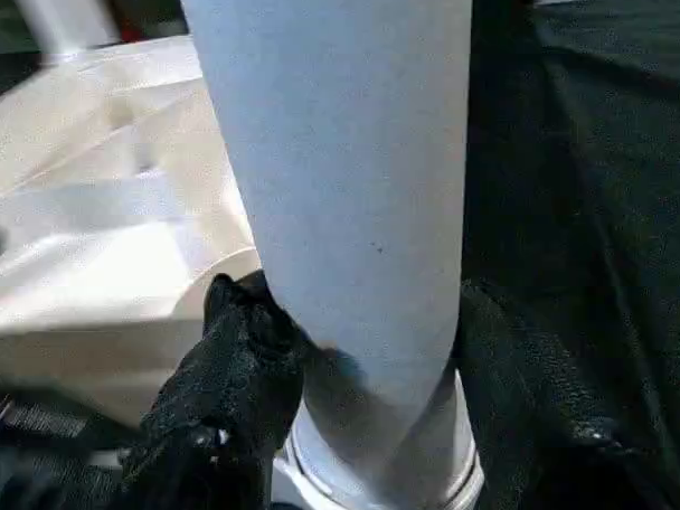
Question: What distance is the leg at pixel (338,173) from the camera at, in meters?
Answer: Somewhere near 0.058 m.

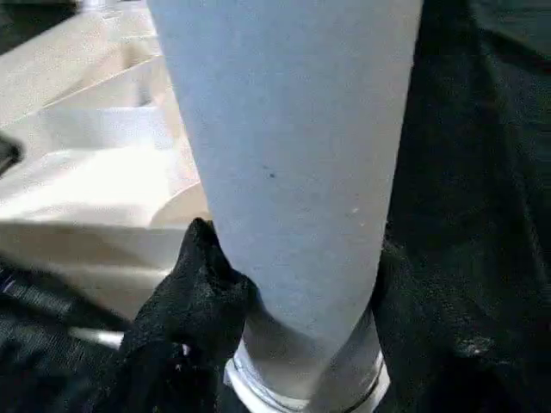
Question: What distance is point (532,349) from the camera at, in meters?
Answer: Somewhere near 0.178 m.

